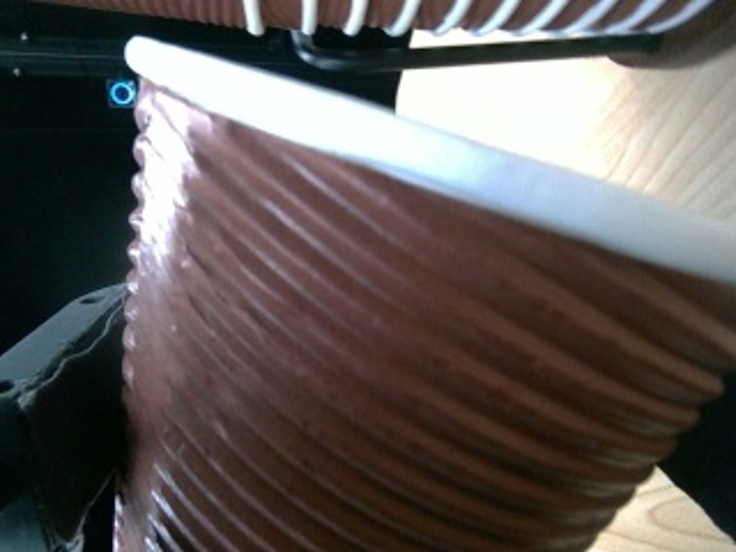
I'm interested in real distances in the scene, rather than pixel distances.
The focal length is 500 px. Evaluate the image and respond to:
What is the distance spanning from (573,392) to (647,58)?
17.4 centimetres

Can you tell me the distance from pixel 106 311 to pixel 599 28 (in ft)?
0.519

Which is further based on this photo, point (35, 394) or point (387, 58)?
point (387, 58)

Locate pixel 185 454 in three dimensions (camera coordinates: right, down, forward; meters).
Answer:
(-0.023, 0.022, 0.060)

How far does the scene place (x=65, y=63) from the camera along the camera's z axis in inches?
50.39

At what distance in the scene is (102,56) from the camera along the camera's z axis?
1.283 metres

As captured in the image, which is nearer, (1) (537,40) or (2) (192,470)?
(2) (192,470)

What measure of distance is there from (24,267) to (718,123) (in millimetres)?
1384

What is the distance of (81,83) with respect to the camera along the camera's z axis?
1318mm

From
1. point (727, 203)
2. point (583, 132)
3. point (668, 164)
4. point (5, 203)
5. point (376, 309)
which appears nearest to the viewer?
point (376, 309)

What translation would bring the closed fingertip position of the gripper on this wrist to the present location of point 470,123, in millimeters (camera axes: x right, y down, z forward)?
(73, -118, 257)

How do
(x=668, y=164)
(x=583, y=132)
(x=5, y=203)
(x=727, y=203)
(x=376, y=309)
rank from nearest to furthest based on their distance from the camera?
1. (x=376, y=309)
2. (x=727, y=203)
3. (x=668, y=164)
4. (x=583, y=132)
5. (x=5, y=203)

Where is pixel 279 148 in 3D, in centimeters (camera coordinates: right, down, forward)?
(-0.8, -1.2, 4.6)

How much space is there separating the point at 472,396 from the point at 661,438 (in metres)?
0.029

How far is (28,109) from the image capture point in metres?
1.270

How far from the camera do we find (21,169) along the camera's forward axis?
3.993ft

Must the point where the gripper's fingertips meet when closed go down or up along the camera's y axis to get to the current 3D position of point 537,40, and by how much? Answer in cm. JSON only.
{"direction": "up", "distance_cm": 8.2}

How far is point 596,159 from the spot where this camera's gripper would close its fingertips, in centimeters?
15.4

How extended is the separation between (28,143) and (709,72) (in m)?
1.488

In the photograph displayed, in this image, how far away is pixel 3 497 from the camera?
0.060m

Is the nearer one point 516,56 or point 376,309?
point 376,309

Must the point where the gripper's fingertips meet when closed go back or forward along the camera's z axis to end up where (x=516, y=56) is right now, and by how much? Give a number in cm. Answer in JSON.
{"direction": "forward", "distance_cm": 5.3}

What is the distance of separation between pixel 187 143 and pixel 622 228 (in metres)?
0.043

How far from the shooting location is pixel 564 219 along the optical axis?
4.5 cm

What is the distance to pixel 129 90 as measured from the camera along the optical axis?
128.3cm

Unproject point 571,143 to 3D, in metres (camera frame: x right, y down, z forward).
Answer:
(0.094, -0.061, 0.238)

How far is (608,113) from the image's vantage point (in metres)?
0.211
